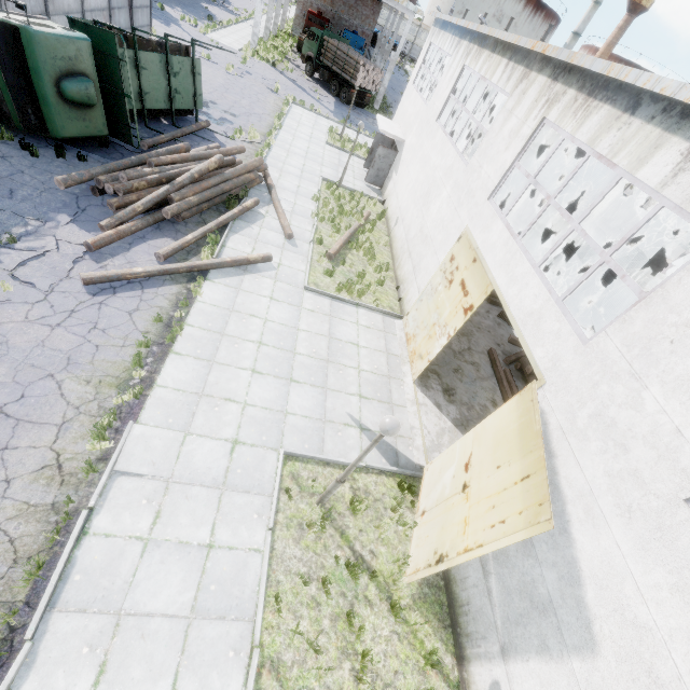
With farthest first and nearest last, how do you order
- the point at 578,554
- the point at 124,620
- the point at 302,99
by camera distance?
the point at 302,99 > the point at 124,620 > the point at 578,554

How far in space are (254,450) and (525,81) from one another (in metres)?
11.6

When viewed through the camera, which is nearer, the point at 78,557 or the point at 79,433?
the point at 78,557

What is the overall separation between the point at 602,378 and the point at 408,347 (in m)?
6.74

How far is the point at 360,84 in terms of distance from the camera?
102 feet

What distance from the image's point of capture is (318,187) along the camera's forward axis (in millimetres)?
18016

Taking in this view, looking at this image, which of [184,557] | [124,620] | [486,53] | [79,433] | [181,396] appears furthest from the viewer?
[486,53]

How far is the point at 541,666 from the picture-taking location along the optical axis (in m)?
4.91

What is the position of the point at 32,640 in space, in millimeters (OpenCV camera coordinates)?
(-4251, 4031, 4699)

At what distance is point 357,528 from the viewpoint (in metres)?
7.27

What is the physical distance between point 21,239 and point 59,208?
1.81 m

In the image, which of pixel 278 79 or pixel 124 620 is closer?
pixel 124 620

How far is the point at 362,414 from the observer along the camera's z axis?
9.30 m

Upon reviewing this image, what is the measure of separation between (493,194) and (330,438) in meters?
7.77

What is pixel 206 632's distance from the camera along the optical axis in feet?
17.7

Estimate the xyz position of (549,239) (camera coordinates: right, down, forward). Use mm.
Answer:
(15656, -8055, 26438)

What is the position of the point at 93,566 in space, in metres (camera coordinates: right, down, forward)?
(-3.94, 3.47, 5.40)

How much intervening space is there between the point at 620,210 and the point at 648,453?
1047 inches

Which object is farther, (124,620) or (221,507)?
(221,507)

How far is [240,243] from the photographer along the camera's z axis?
12344 millimetres

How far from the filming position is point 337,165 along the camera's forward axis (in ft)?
69.5

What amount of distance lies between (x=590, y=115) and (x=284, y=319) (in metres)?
8.53

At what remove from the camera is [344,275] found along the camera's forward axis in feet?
44.1
